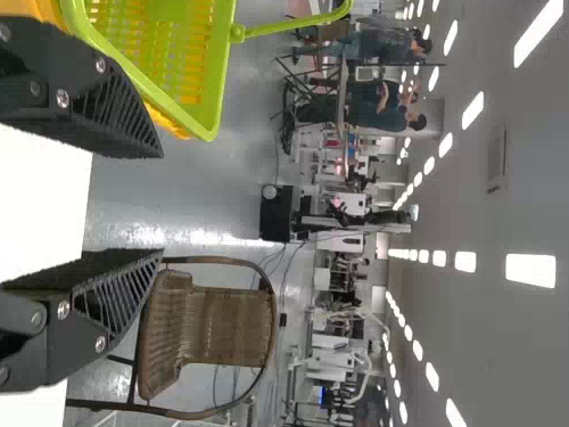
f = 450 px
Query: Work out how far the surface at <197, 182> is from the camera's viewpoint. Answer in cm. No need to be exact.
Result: 291 cm
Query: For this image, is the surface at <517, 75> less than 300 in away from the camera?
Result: yes
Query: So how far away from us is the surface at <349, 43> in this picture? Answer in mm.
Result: 5224 mm
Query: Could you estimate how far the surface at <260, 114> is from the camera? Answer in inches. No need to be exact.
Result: 172 in
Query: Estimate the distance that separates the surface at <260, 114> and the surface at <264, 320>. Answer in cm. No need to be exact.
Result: 284 cm
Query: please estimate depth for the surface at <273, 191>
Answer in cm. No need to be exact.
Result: 460 cm
